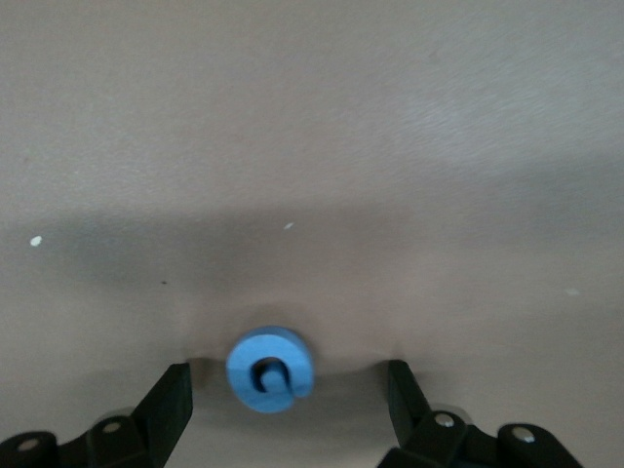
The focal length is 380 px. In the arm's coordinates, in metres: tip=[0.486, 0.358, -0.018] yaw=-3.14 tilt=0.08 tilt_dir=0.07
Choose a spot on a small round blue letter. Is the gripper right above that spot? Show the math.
Small round blue letter: pixel (270, 370)
Where the gripper would land: (289, 372)
Offset right in the picture ≈ -0.004 m
Offset up in the picture ≈ 0.011 m
Picture right, in the arm's axes = (cos(yaw), sin(yaw)) = (cos(-3.14), sin(-3.14)) = (-1.000, -0.002)
Picture up, in the arm's axes = (-sin(yaw), cos(yaw)) = (0.002, -1.000)
Move = offset right × picture right + offset up × picture up = -0.004 × (-1.000, -0.002) + 0.011 × (0.002, -1.000) = (0.004, -0.011) m
New position = tip + move = (0.486, 0.358) + (0.004, -0.011) = (0.490, 0.347) m
Distance to move = √(0.004² + (-0.011)²) = 0.012 m
Lined up (within 0.02 m)? 0.012 < 0.02, so yes
